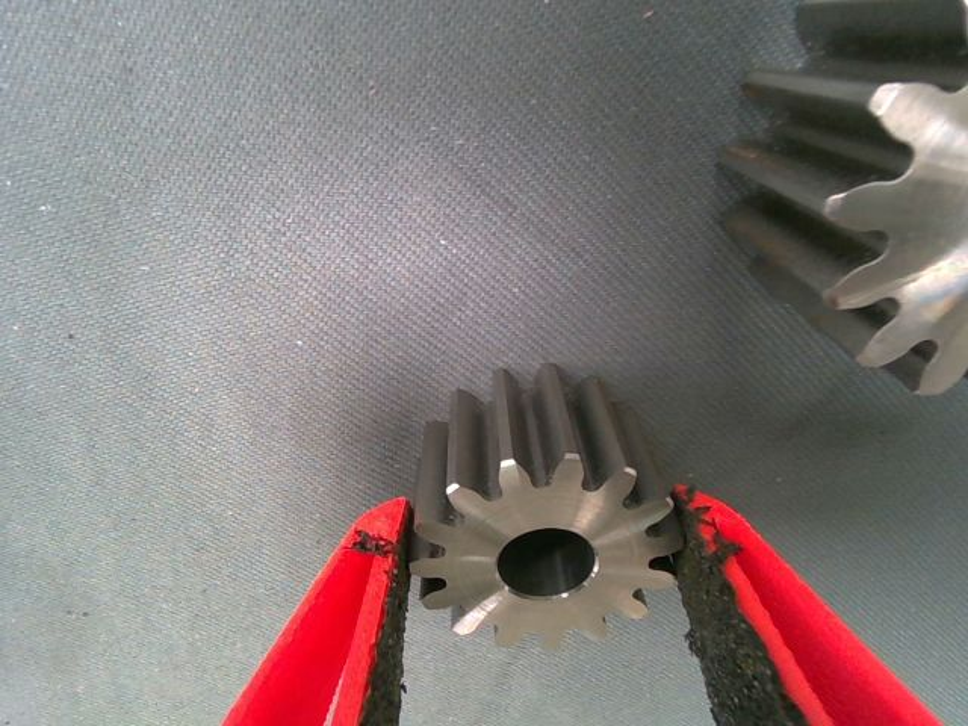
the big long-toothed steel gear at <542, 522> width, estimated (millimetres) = 37
